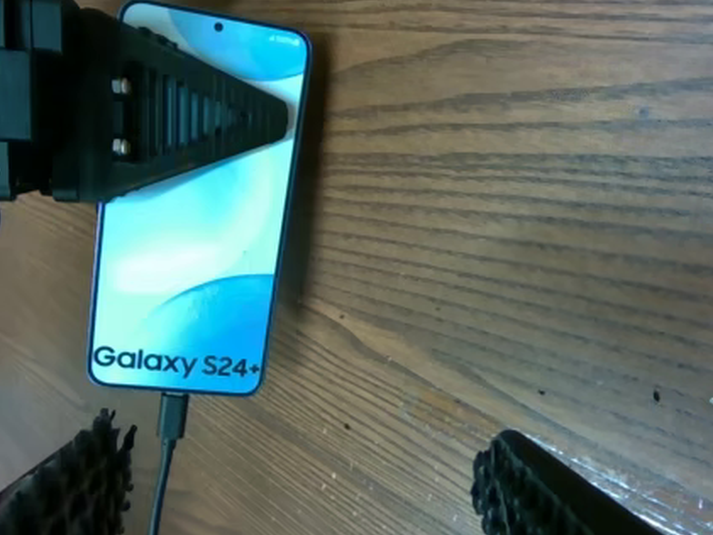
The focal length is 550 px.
The remaining forward travel before the fingers are even with the phone is 14.0 cm.
